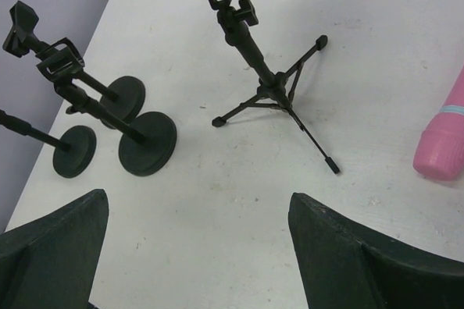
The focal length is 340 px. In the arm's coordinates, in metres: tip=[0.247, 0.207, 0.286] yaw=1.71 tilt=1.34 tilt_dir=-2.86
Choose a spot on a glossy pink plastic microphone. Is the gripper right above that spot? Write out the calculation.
Glossy pink plastic microphone: at (449, 136)
Spot straight below the gripper: (334, 264)
Error right in the image ≈ 0.132 m
Error up in the image ≈ 0.104 m
Image right, in the arm's axes = (cos(yaw), sin(yaw)) = (cos(1.71), sin(1.71)) = (-0.139, 0.990)
Image up, in the arm's axes = (-sin(yaw), cos(yaw)) = (-0.990, -0.139)
Move = error right × image right + error up × image up = 0.132 × (-0.139, 0.990) + 0.104 × (-0.990, -0.139) = (-0.121, 0.116) m
New position = tip + move = (0.247, 0.207) + (-0.121, 0.116) = (0.126, 0.323) m
Length of the move = √((-0.121)² + 0.116²) = 0.168 m
Lined up (within 0.02 m)? 0.168 ≥ 0.02, so no
